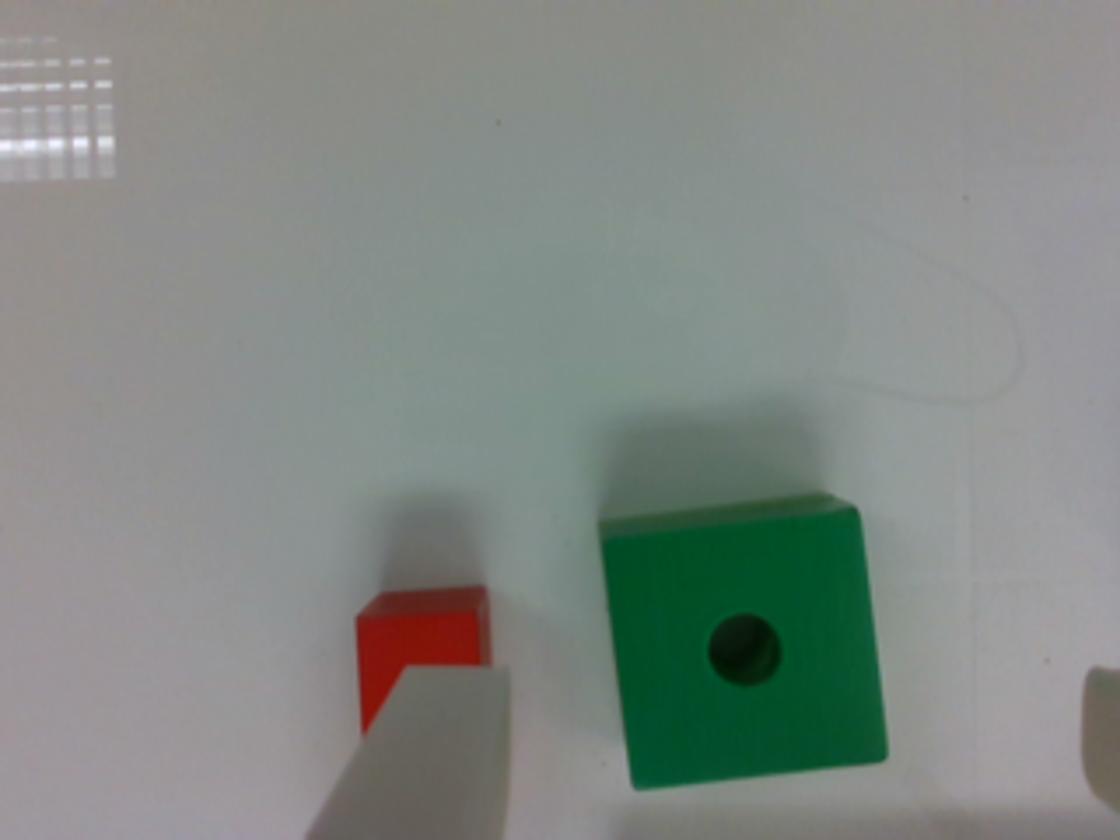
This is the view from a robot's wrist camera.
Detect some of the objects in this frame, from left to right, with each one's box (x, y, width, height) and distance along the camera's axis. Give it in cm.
- red block: [357, 588, 133, 144], 24.6 cm
- green cube with hole: [598, 494, 291, 297], 26.9 cm

